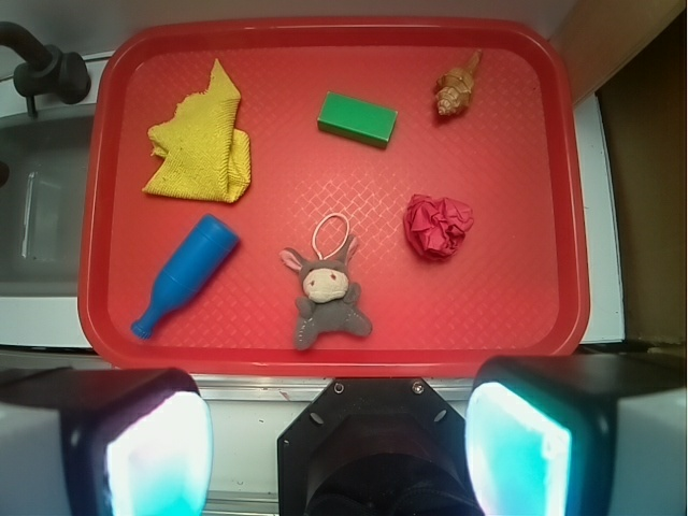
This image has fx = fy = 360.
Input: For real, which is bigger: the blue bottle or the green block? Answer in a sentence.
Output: Comparing the real dimensions of the blue bottle and the green block, the bigger is the blue bottle.
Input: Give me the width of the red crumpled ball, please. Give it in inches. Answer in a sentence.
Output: Edge to edge, the red crumpled ball spans 2.0 inches.
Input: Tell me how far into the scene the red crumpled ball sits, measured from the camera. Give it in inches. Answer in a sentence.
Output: The distance from the camera to the red crumpled ball is 11.1 inches.
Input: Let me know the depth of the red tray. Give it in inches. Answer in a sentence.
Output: The red tray has a depth from the camera of 12.0 inches.
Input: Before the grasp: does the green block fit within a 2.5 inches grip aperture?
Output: yes
